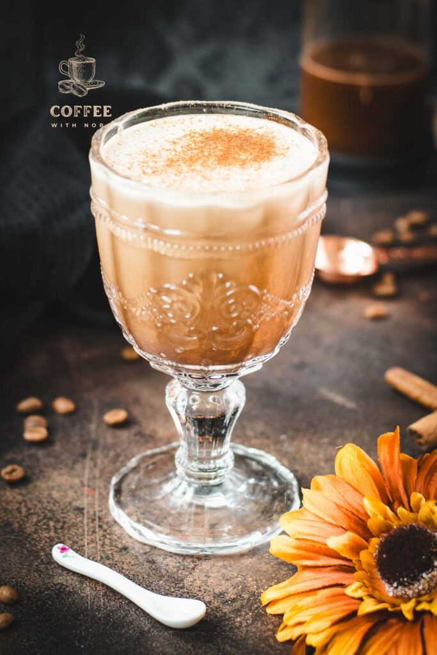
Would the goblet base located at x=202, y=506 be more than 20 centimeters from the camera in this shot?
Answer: yes
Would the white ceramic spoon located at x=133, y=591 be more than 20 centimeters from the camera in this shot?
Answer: yes
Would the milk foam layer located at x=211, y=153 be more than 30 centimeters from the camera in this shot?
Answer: yes
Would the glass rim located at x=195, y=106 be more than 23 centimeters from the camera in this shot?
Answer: yes
